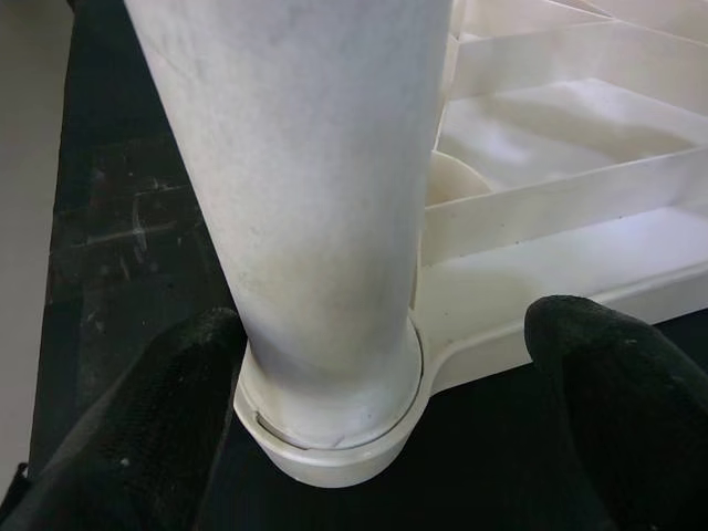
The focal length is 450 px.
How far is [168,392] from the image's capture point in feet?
0.219

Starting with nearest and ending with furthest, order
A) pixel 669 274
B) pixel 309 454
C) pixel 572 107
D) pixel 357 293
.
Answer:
pixel 357 293
pixel 309 454
pixel 669 274
pixel 572 107

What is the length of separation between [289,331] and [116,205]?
0.600ft

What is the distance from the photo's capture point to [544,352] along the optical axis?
3.50 inches

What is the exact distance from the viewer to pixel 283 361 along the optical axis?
8.8 cm

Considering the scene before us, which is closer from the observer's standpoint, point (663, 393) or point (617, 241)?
point (663, 393)

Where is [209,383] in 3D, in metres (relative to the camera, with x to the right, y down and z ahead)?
(-0.025, 0.020, 0.075)

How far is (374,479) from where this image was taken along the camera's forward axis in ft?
0.436

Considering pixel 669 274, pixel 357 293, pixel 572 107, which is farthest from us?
pixel 572 107

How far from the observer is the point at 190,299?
0.604 ft

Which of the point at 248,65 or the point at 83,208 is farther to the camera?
the point at 83,208

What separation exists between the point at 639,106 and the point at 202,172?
308mm

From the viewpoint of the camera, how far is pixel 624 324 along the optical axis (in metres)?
0.077

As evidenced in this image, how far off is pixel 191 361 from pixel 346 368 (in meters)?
0.030

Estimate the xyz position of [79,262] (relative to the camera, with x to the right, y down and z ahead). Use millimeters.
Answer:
(-126, 0, 198)

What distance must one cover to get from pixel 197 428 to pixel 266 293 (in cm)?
2.4

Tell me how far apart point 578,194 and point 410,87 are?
0.161m

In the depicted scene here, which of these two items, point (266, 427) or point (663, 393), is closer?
point (663, 393)

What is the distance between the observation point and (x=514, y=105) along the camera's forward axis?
284mm

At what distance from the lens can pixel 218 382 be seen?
0.078 metres

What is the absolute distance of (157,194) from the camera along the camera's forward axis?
0.225 meters

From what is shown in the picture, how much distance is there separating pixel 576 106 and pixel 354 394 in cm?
26.2

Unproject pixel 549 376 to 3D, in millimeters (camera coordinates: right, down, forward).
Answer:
(37, 22, 88)
